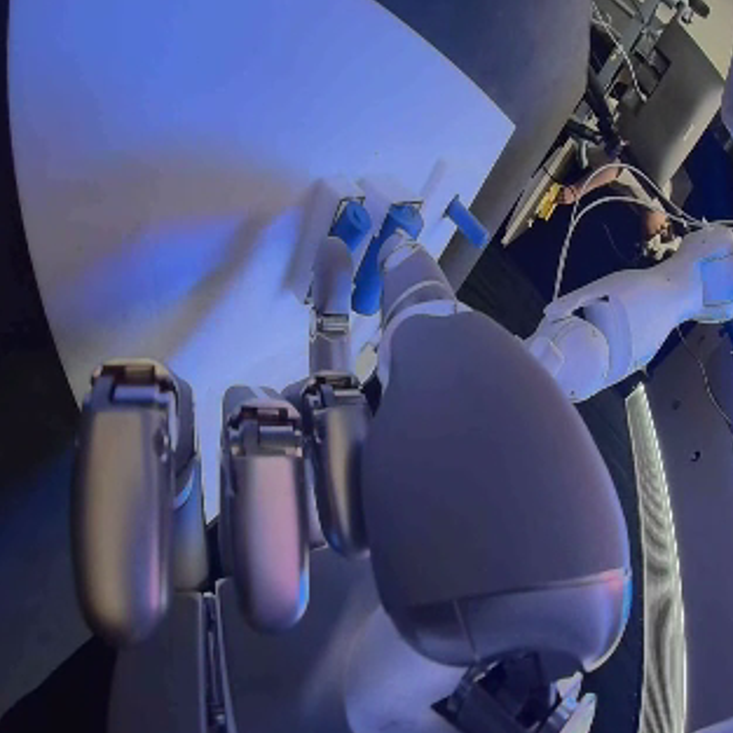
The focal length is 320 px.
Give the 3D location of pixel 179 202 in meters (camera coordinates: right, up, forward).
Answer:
(-0.058, 0.040, 0.083)

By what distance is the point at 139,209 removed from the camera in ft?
0.239

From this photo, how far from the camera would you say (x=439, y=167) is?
0.669 feet

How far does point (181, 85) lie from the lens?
0.197 ft

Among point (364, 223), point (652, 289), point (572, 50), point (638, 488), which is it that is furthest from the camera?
point (638, 488)

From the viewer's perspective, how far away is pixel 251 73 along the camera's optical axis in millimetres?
73

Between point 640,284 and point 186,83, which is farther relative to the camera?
point 640,284

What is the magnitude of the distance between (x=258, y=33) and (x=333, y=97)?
0.041 meters

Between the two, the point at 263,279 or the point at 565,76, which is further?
the point at 565,76

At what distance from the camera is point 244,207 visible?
10.6cm

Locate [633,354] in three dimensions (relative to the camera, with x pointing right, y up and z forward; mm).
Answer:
(341, 9, 316)

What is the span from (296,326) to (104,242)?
0.134m

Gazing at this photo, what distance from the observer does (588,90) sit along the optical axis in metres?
0.530

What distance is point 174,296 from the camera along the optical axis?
10.4 cm

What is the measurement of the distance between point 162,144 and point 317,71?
55mm

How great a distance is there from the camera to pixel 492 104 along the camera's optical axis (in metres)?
0.207

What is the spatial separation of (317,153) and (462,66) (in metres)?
0.107

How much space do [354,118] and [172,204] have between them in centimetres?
7.9

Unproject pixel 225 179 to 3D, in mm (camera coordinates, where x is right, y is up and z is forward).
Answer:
(-47, 49, 91)

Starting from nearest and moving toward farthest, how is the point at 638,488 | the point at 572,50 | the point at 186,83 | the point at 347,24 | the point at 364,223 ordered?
1. the point at 186,83
2. the point at 347,24
3. the point at 364,223
4. the point at 572,50
5. the point at 638,488

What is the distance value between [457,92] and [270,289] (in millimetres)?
146

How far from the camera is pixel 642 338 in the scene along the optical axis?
12.34 inches

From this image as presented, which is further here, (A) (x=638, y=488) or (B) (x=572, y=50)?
(A) (x=638, y=488)
